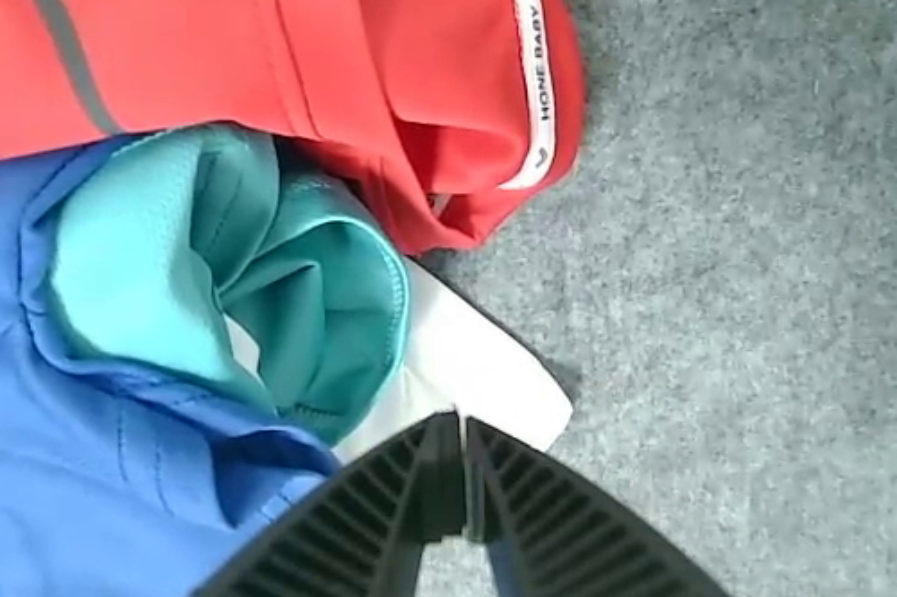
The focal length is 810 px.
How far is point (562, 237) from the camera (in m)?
0.246
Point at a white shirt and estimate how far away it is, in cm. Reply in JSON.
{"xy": [469, 375], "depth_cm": 25.5}
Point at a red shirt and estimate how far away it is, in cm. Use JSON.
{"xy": [300, 25], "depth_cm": 15.7}
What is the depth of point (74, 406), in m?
0.154
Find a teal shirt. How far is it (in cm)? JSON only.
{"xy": [228, 276], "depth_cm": 19.1}
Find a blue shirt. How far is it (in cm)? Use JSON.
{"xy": [65, 475], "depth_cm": 16.7}
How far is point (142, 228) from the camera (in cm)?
15.3
